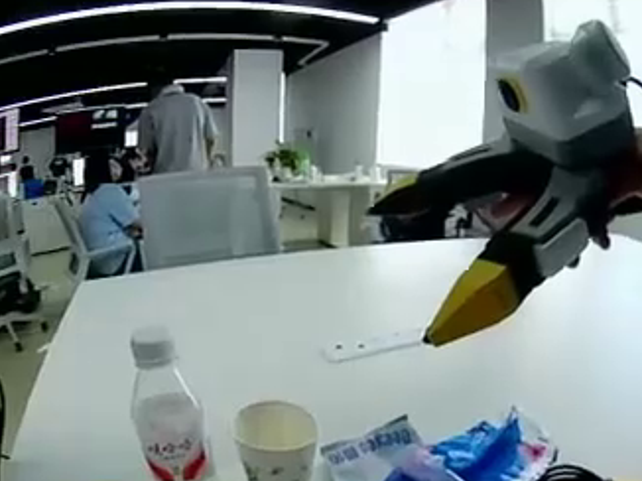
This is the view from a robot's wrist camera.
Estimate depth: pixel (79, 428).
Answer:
~0.40 m.
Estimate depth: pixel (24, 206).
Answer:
~4.20 m.
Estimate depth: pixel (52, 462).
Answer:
~0.34 m.
